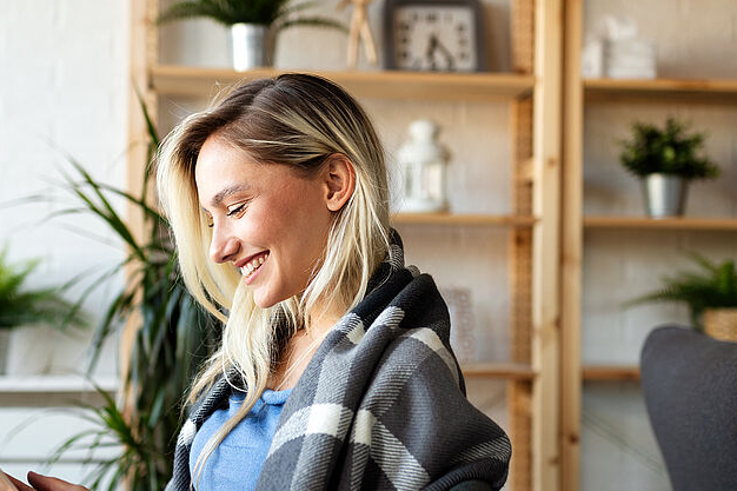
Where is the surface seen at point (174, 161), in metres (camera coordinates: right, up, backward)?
(-0.27, 0.12, -1.46)

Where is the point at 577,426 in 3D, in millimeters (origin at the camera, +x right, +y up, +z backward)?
(533, -465, -2726)

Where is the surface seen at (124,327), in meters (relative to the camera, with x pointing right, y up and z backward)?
(-0.61, -0.20, -2.57)

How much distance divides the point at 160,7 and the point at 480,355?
1317 millimetres

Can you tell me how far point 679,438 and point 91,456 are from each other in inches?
55.1

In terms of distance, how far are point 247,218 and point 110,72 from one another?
1736 millimetres

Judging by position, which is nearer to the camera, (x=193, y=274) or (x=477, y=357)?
(x=193, y=274)

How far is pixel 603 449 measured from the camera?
3.04 meters

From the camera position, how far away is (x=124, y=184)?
2.83 metres

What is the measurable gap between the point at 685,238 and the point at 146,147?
5.11 ft

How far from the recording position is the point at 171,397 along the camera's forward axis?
2.29 meters

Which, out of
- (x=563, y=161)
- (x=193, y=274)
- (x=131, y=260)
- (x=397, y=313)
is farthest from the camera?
(x=563, y=161)

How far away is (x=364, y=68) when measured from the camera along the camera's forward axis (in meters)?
2.93

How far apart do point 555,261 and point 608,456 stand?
2.22 ft

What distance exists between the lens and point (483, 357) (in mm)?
2988

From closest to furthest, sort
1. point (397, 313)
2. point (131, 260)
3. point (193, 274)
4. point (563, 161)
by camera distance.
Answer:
point (397, 313), point (193, 274), point (131, 260), point (563, 161)

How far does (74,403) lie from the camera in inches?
101

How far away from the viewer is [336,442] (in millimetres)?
995

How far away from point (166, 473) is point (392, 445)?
1387 millimetres

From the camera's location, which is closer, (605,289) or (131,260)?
(131,260)

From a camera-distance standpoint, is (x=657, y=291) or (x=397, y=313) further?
(x=657, y=291)

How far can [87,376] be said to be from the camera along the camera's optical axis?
9.10 feet

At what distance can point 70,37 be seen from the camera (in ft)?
9.39
